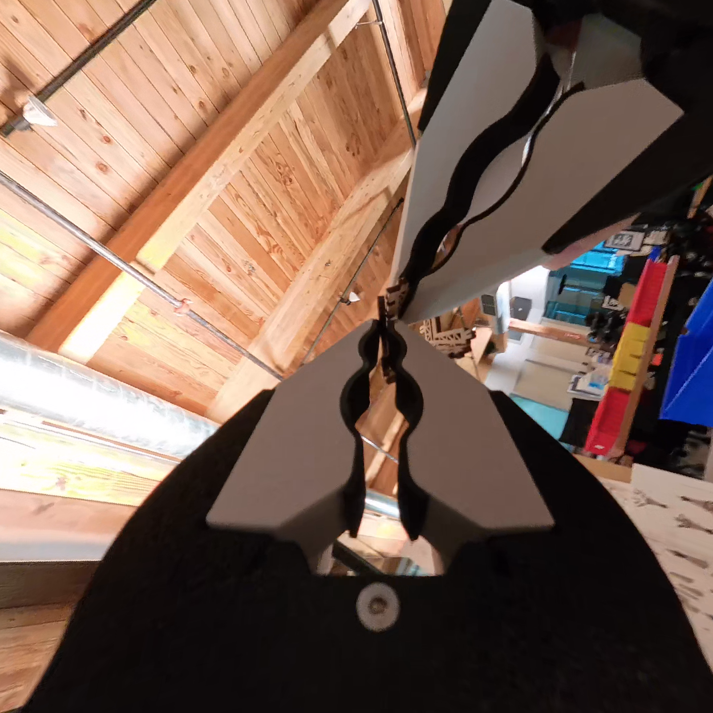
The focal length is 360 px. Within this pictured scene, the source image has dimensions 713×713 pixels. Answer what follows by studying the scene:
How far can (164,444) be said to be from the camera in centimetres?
186.9

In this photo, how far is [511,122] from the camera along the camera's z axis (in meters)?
0.105

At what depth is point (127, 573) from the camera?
0.195ft

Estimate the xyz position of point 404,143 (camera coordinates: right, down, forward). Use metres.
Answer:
(0.513, -2.160, 3.633)

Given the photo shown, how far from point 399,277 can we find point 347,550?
3.664 ft

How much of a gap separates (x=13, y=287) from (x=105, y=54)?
125.8 centimetres

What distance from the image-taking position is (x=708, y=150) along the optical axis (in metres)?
0.075

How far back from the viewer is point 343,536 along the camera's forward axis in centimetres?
448.1

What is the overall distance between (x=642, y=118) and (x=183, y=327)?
9.332 ft

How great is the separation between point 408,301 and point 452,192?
0.134 feet

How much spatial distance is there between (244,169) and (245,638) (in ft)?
10.040

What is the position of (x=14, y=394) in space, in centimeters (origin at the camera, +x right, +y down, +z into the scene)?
(-120.7, 13.5, 136.8)

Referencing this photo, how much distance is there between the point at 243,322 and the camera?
9.897 ft

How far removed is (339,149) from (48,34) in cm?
204.0

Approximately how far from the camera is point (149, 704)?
0.140ft

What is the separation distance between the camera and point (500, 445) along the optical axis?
78mm

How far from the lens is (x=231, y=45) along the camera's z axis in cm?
236.8

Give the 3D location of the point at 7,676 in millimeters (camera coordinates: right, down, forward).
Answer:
(-2151, 1993, 2375)
